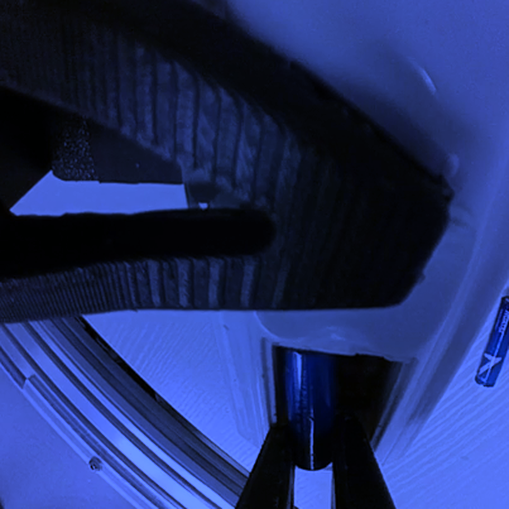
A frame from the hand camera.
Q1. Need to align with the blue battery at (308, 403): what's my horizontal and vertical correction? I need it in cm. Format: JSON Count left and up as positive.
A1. {"left_cm": 0.0, "up_cm": 2.0}

